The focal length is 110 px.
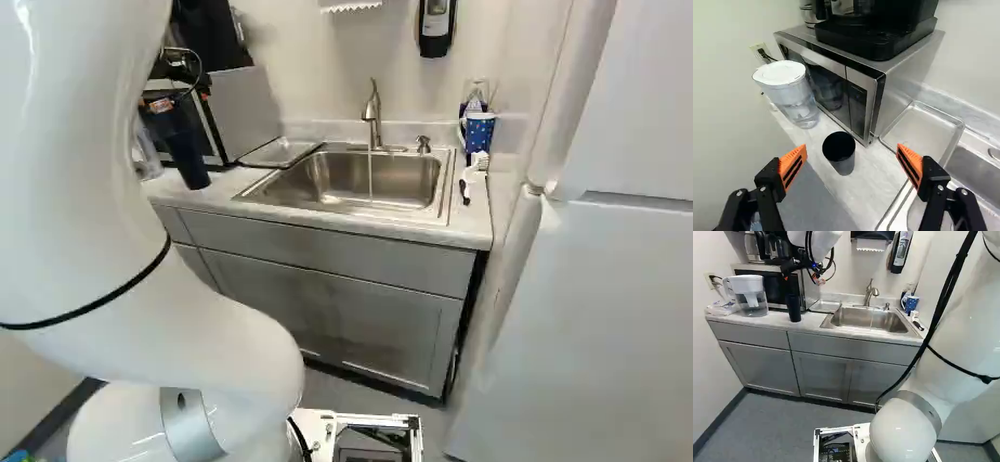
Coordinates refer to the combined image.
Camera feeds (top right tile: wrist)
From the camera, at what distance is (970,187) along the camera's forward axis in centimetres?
49.8

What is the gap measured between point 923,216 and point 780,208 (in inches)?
53.30

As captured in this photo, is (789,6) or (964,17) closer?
(964,17)

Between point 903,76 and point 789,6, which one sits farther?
point 789,6

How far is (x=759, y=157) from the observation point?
2.786 feet

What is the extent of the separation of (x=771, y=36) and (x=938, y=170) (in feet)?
2.580

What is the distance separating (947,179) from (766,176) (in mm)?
171

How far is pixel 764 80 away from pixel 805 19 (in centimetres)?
28.9

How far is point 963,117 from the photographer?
0.499 meters

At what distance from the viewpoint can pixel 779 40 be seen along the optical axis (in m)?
0.437

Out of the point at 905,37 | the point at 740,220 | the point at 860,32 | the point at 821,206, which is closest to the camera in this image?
the point at 740,220

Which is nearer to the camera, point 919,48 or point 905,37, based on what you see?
point 905,37

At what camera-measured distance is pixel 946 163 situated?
389 millimetres

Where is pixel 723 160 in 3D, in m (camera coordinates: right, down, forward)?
(-0.774, 0.239, 0.669)

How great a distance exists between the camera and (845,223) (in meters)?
0.920

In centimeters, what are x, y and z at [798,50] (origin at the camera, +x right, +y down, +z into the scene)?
(-17.1, -22.8, 37.1)

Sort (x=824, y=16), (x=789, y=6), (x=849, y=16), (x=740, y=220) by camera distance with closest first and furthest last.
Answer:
(x=740, y=220)
(x=849, y=16)
(x=824, y=16)
(x=789, y=6)

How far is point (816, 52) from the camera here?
306 millimetres

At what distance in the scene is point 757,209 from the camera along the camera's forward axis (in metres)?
0.104

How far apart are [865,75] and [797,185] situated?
1272 mm

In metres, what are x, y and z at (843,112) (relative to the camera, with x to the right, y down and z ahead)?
(-0.027, -0.028, 0.404)

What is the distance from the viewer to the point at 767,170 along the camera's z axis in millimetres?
115

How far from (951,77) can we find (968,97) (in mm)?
111
